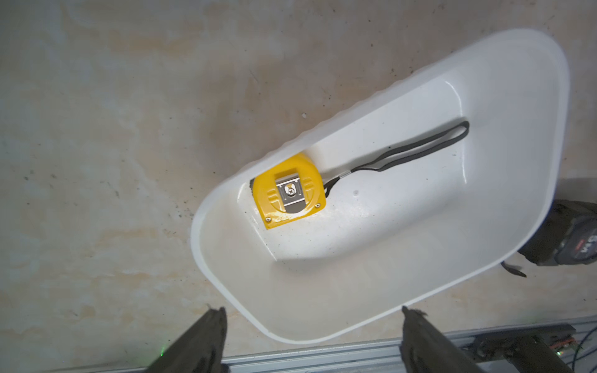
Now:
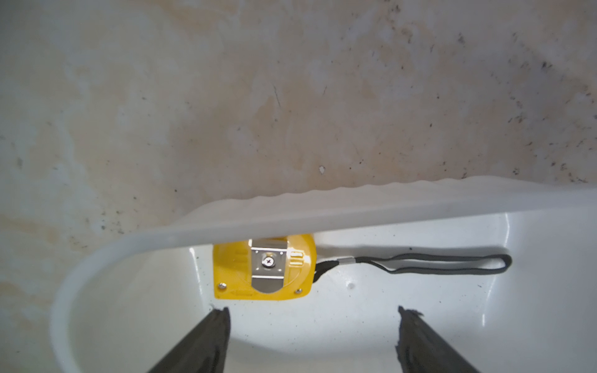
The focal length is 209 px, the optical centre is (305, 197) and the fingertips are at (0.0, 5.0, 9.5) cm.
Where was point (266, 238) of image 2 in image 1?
[283, 174]
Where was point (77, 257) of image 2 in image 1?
[173, 241]
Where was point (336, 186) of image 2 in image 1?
[317, 123]
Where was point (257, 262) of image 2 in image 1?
[283, 194]
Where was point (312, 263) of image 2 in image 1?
[320, 182]
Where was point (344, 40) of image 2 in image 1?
[284, 11]
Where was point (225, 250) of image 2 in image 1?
[261, 194]
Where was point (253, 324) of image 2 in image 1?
[299, 245]
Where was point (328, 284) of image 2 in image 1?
[339, 197]
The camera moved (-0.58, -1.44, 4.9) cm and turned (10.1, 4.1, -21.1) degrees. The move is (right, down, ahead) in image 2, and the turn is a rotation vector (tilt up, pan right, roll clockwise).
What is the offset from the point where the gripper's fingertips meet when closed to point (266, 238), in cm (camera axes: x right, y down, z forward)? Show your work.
In image 1: (283, 174)
Lens distortion: small, but non-square pixels can throw off triangulation
Depth ~ 10.4 cm
Right of the camera = (x - centre x) * depth / focal length = (266 - 305) * 10.4 / 209 = -1.9 cm
Down from the camera = (y - centre y) * depth / focal length = (238 - 197) * 10.4 / 209 = 2.0 cm
From the fingertips = (right, down, depth) - fingertips = (-1.9, 2.0, 10.4) - (0.0, 5.0, 9.5) = (-1.9, -3.0, 0.9) cm
Between the fingers? no
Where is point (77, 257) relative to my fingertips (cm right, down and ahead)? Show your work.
In image 1: (173, 241)
Lens distortion: small
Without the rotation = (173, 241) rotated by (-10.1, -4.1, 21.1) degrees = (132, 225)
Disparity in x = 132 - 77 = 55 px
Pixels from centre = 132 - 305 = -173 px
Depth = (focal length * move right - pixels from centre * move ahead) / disparity = (209 * (-0.58) - (-173) * 4.9) / 55 = (-121.22 - (-847.7)) / 55 = 726.48 / 55 = 13.2 cm
Right of the camera ~ -14.5 cm
Down from the camera ~ 3.5 cm
From the fingertips = (right, down, depth) - fingertips = (-14.5, 3.5, 13.2) - (0.0, 5.0, 9.5) = (-14.5, -1.5, 3.7) cm
Between the fingers? no
